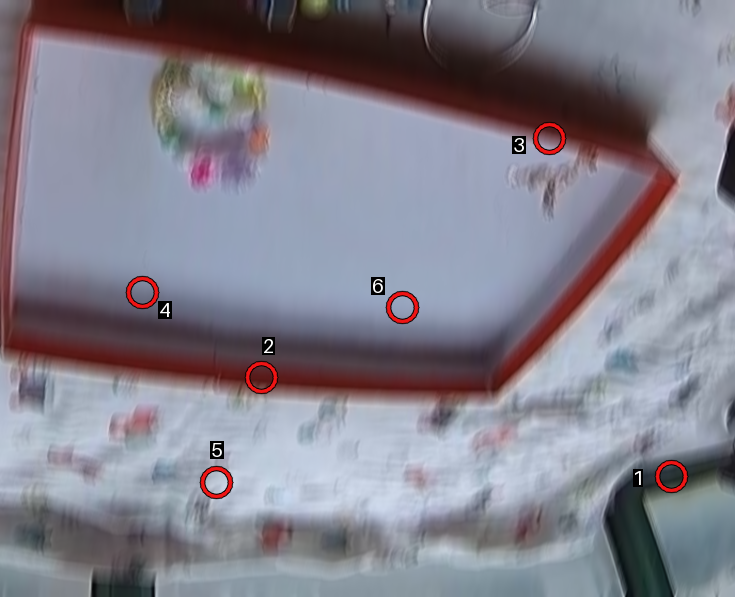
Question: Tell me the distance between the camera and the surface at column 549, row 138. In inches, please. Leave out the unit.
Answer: 10.4

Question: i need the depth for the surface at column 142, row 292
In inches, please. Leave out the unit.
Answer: 12.8

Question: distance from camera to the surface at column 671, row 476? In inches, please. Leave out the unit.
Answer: 34.4

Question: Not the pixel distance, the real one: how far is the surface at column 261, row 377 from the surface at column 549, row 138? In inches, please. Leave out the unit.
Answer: 8.0

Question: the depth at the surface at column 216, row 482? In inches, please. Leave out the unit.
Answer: 19.9

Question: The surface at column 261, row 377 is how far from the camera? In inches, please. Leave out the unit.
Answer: 14.5

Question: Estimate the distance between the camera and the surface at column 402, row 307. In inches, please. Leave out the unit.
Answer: 15.0

